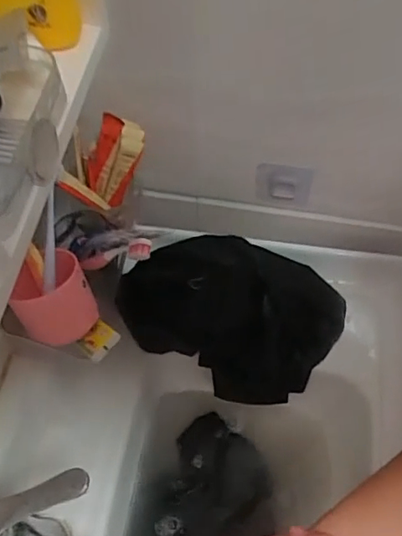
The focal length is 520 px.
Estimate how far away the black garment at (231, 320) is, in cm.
66.8
